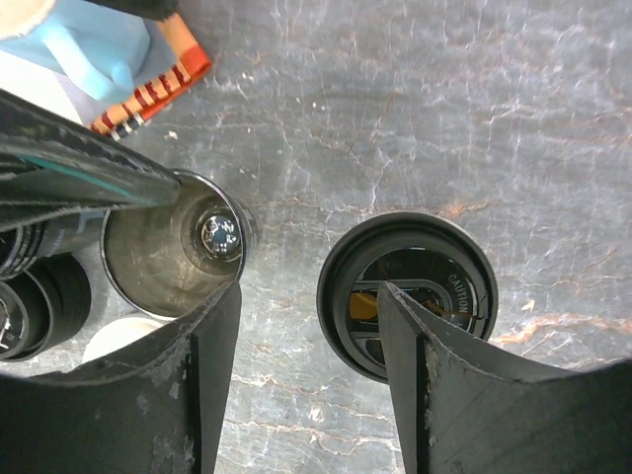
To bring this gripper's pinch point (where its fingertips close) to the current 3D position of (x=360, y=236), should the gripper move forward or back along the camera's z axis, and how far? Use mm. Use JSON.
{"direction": "forward", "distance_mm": 39}

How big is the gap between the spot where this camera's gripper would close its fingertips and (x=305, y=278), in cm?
16.6

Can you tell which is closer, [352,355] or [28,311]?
[352,355]

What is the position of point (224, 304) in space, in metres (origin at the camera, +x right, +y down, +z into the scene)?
(-0.028, 0.021, 0.121)

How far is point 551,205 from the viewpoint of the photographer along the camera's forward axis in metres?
0.295

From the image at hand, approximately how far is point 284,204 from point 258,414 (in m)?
0.179

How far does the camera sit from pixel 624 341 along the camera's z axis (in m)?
0.298

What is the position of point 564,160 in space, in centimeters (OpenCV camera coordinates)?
(19.0, -5.9, 29.1)

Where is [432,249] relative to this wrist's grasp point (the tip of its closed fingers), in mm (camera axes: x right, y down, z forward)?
(57, -15, 30)

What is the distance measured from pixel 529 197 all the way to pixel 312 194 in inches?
6.62

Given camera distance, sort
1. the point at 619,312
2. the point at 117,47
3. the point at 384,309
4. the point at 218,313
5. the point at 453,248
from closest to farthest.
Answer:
1. the point at 218,313
2. the point at 384,309
3. the point at 453,248
4. the point at 117,47
5. the point at 619,312

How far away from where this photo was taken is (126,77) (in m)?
0.268

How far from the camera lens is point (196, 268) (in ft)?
1.026

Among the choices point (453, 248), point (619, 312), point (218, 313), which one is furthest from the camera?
point (619, 312)

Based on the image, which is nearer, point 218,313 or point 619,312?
point 218,313

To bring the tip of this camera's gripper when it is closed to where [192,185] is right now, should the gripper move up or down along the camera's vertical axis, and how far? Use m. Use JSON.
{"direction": "up", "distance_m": 0.054}

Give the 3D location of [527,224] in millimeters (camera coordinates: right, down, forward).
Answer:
(165, -10, 297)

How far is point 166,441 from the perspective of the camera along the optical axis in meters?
0.073

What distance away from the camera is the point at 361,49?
11.69 inches

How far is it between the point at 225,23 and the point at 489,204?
0.826 ft

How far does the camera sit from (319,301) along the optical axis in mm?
198

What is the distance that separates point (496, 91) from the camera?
11.47 inches

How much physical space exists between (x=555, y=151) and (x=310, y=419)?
0.289m

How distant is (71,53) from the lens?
211mm

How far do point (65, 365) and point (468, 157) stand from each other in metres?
0.384

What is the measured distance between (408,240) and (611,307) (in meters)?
0.227

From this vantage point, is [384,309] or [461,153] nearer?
[384,309]
